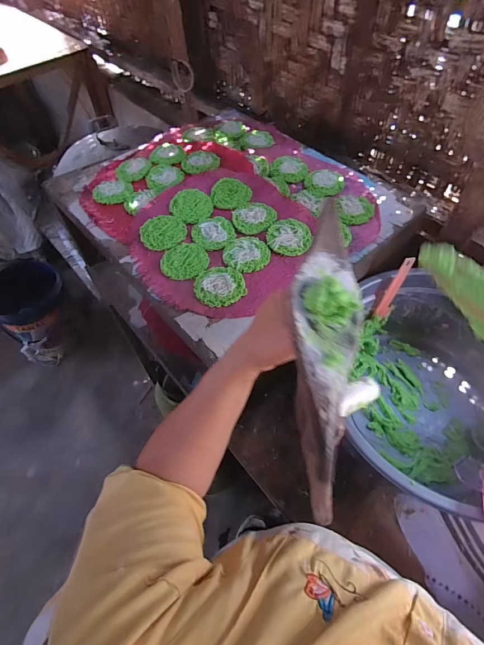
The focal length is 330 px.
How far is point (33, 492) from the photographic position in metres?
1.247

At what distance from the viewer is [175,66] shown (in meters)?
1.088

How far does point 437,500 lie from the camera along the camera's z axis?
417mm

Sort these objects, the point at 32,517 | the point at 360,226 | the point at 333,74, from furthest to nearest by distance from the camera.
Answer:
the point at 32,517 → the point at 333,74 → the point at 360,226

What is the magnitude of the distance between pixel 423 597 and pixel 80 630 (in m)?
0.287

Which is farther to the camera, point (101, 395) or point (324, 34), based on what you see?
point (101, 395)

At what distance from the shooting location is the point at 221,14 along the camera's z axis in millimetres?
964

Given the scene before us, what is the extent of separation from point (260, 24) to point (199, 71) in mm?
320

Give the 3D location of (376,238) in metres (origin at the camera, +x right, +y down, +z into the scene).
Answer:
(0.242, -0.150, 0.592)

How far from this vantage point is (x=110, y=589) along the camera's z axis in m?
0.202

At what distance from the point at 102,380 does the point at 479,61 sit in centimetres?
159.2

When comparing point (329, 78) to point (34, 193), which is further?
point (34, 193)

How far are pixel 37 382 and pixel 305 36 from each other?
1617mm

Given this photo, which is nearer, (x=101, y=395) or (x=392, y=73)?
(x=392, y=73)

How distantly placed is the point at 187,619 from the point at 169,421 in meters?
0.168

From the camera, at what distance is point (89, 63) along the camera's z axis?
4.640 feet

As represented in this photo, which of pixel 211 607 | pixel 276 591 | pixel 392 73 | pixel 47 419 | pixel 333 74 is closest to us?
pixel 211 607

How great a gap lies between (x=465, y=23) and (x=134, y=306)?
2.792 feet

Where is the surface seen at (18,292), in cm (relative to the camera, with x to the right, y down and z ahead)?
(-90.6, -12.1, 133.6)

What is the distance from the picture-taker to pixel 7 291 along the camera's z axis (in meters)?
1.316

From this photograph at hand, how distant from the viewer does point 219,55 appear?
3.479 feet

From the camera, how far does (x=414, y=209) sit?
63.1cm

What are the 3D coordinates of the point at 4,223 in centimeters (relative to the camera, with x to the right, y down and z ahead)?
(-105.4, -43.7, 145.8)
